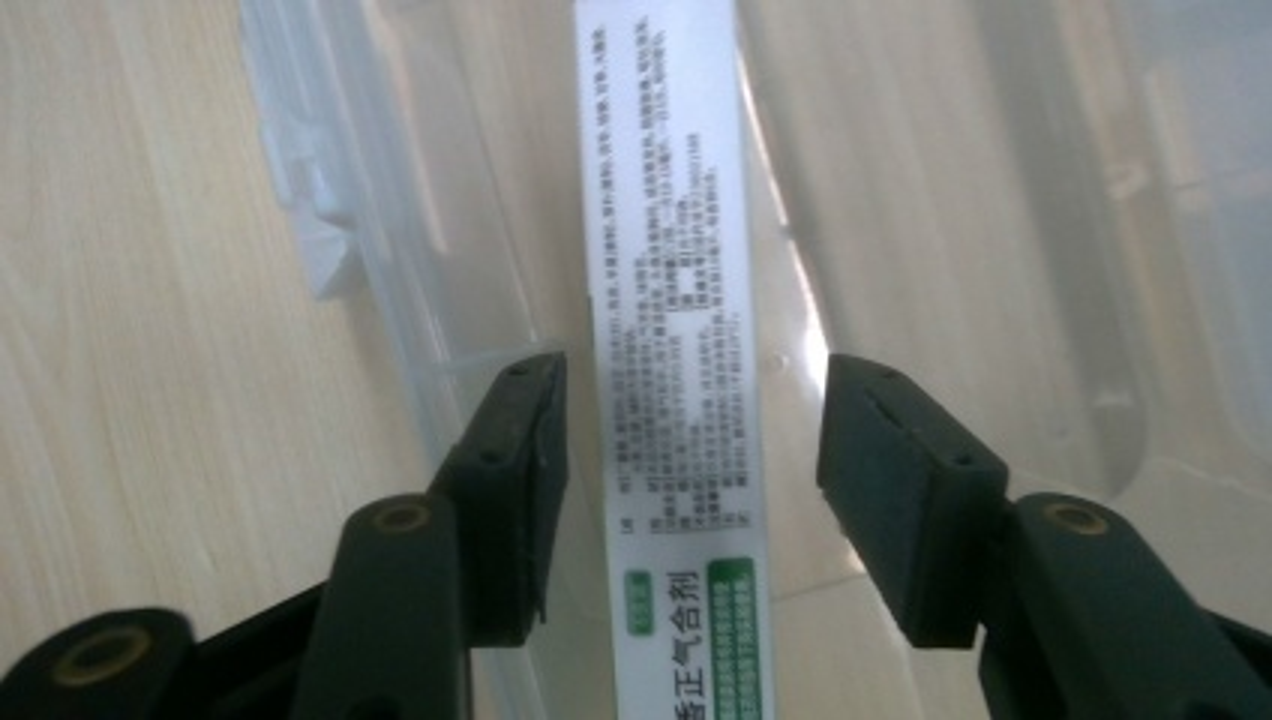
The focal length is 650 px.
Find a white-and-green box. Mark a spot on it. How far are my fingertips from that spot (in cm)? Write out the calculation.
Where the fingertips would meet: pixel (686, 397), depth ≈ 11.2 cm
White-and-green box: pixel (670, 301), depth ≈ 10.7 cm
Forward = object depth − fingertip depth = 10.7 − 11.2 = -0.5 cm
Right of the fingertips ≈ -0.3 cm
Down from the fingertips ≈ -1.6 cm
Distance = √(forward² + right² + down²) = √((-0.5)² + (-0.3)² + (-1.6)²) = 1.7 cm
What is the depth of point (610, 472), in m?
0.11
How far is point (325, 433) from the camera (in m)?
0.21
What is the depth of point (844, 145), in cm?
19.8
